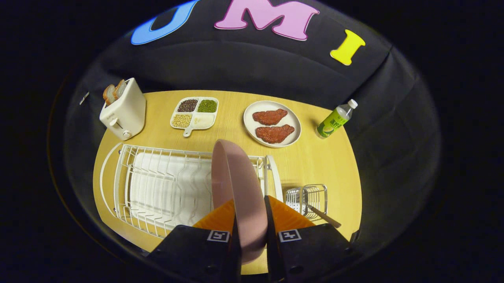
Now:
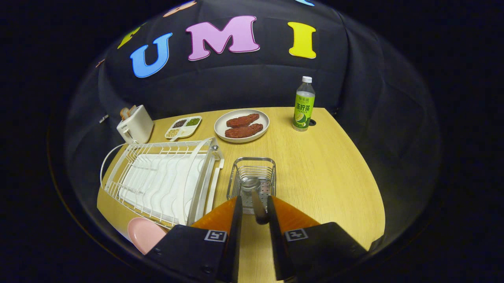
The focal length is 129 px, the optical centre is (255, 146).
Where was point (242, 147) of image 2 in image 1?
[276, 153]
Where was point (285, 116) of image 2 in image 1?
[308, 116]
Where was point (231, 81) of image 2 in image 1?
[258, 62]
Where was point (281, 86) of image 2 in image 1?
[305, 80]
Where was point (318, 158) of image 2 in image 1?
[332, 168]
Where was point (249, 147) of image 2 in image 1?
[282, 154]
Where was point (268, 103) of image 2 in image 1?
[287, 94]
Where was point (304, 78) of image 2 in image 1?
[350, 101]
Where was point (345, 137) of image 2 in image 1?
[349, 149]
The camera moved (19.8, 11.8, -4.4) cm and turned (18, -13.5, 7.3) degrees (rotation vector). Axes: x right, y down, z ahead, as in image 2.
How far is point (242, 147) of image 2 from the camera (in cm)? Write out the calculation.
Match in image 1: (276, 153)
Lens distortion: small
Without the rotation = (276, 153) rotated by (-18, 13.5, -7.3) degrees = (316, 193)
Disparity in x = 316 - 242 = 74 px
Pixels from centre = 316 - 255 = 61 px
Depth = (focal length × move right - pixels from centre × move ahead) / disparity = (129 × 19.8 - 61 × (-4.4)) / 74 = (2554.2 - (-268.4)) / 74 = 2822.6 / 74 = 38.1 cm
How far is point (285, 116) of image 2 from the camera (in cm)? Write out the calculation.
Match in image 1: (308, 116)
Lens distortion: too large to triangulate
Depth ≈ 50.5 cm
